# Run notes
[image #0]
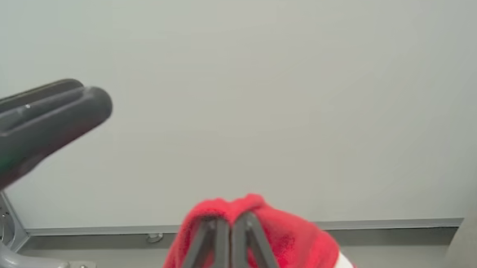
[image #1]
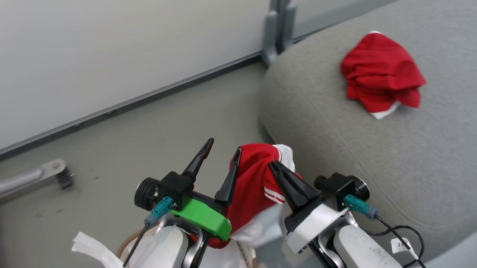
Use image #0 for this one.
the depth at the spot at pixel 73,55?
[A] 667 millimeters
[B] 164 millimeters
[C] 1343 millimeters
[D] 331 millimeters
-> A
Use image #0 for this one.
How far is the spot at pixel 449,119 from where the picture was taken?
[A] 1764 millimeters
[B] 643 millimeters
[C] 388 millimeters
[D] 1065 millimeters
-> B
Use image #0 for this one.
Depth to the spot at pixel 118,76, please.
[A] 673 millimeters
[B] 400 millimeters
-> A
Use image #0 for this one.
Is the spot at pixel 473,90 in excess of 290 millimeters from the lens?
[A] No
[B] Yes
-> B
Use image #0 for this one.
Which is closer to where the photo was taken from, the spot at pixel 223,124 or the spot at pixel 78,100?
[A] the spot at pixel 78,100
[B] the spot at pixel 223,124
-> A
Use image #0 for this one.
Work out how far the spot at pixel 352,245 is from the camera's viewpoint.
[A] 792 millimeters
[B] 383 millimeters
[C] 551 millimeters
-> A
